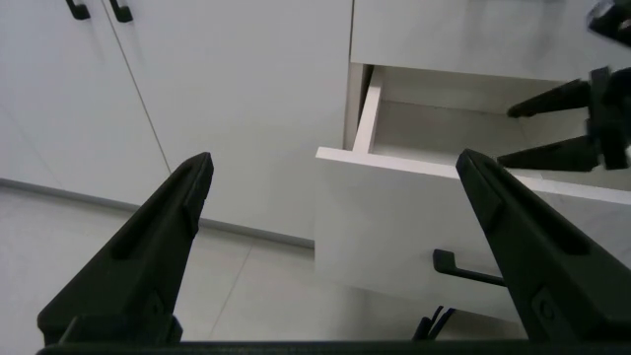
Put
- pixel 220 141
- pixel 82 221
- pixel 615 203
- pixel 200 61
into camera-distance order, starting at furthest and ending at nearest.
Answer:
pixel 82 221, pixel 220 141, pixel 200 61, pixel 615 203

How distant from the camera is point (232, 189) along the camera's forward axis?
0.686 m

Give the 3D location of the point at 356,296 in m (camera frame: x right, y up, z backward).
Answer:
(0.098, -0.261, -0.750)

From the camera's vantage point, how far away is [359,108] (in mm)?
515

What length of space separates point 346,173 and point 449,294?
8.87 inches

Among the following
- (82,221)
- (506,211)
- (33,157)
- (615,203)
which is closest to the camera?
(506,211)

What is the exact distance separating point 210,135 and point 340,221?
34.7 cm

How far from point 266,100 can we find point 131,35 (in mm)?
236

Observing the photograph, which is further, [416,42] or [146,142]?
[146,142]

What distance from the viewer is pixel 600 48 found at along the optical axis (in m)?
0.389

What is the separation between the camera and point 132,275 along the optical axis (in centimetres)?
7.6

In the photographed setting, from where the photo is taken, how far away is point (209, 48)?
501 millimetres

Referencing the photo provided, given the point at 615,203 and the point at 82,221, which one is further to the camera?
the point at 82,221

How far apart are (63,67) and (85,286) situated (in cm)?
69.6

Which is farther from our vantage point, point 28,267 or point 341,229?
point 28,267

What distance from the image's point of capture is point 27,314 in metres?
0.732

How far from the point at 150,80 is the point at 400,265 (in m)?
0.508

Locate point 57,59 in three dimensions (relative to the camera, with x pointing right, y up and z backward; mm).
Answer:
(-460, 223, -581)

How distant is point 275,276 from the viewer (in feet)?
2.561

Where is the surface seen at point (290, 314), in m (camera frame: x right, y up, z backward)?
(-0.053, -0.293, -0.726)

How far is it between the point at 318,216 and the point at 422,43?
26.8 cm

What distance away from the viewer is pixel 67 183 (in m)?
0.811

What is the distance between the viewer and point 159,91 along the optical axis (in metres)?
0.572
